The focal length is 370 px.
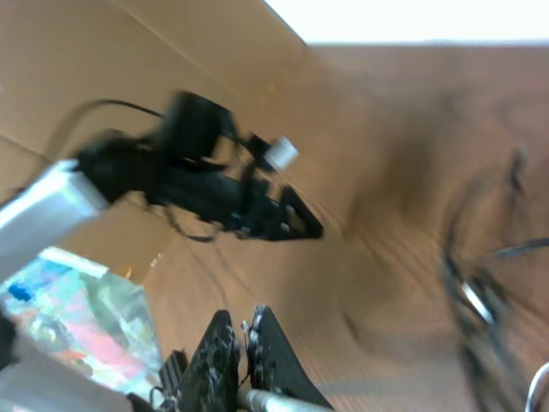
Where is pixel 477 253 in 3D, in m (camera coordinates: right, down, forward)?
(0.232, 0.055, 0.451)

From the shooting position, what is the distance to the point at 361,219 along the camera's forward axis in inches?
23.31

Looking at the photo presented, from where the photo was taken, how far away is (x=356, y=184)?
63.5 centimetres

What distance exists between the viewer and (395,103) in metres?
0.665

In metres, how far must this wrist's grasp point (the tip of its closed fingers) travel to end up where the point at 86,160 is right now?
0.314

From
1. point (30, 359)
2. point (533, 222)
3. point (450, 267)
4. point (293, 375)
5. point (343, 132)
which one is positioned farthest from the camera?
point (343, 132)

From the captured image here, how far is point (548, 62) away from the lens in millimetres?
503

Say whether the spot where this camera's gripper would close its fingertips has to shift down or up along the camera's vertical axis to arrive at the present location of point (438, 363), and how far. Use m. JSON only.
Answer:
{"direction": "down", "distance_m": 0.137}

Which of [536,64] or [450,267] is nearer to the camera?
[450,267]

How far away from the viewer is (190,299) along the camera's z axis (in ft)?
2.702

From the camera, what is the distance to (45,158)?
0.822m

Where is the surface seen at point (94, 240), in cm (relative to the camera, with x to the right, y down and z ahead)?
(-48.3, 9.4, 95.0)

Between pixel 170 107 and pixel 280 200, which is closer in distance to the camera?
pixel 170 107

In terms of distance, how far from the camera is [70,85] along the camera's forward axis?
2.592 ft

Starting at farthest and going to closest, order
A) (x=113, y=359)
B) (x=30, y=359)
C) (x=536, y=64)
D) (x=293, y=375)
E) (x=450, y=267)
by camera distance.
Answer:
(x=113, y=359) > (x=536, y=64) > (x=450, y=267) > (x=30, y=359) > (x=293, y=375)

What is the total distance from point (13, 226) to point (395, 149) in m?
0.535

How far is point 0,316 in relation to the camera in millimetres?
369

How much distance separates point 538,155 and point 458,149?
0.312 feet

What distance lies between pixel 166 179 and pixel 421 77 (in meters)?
0.481

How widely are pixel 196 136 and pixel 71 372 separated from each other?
1.081 ft

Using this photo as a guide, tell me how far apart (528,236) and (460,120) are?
202mm

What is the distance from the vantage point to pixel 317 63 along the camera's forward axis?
0.925 m

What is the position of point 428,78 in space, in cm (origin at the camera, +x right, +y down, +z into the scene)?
(25.1, -21.1, 63.7)

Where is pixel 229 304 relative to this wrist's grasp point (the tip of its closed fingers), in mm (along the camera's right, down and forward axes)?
(-79, 158, 625)

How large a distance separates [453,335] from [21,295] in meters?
1.008

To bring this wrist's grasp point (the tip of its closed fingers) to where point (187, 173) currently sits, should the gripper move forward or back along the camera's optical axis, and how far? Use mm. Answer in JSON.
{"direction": "forward", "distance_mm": 313}

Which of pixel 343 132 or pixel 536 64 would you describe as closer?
pixel 536 64
